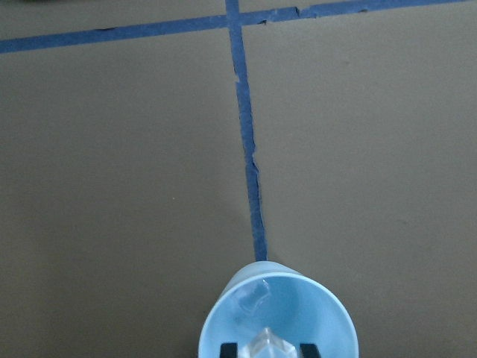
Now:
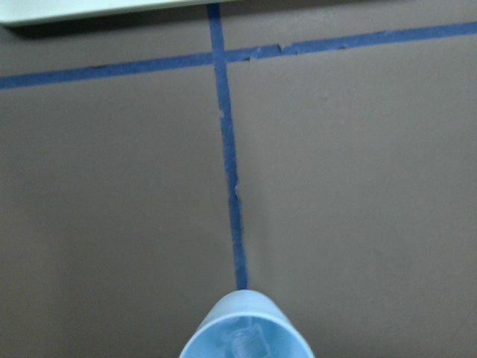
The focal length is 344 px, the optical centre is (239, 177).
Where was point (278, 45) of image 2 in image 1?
[296, 8]
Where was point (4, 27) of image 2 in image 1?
out of view
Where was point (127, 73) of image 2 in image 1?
[137, 36]
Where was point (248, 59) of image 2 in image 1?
[265, 22]
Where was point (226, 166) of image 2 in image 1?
[242, 134]
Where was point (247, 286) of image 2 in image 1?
[266, 258]
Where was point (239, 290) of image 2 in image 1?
[258, 261]
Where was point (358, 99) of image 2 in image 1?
[379, 63]
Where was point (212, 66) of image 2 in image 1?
[227, 28]
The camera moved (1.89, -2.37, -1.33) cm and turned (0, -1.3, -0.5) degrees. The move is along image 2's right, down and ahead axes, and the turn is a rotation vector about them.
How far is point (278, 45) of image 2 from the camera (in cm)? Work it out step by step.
Match in image 1: (296, 8)
Lens distortion: small
Corrected for the turn = (296, 8) rotated by (0, 1.3, 0.5) degrees = (306, 8)
Disparity in y = 8 − 45 = -37 px
Pixels from centre = 8 − 177 = -169 px
Depth = (focal length × move down − pixels from centre × move ahead) / disparity = (344 × (-2.37) − (-169) × (-1.33)) / (-37) = (-815.28 − 224.77) / (-37) = -1040.05 / (-37) = 28.1 cm
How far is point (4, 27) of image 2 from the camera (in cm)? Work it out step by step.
Match in image 1: out of view, so can't triangulate
Depth ≈ 27.2 cm
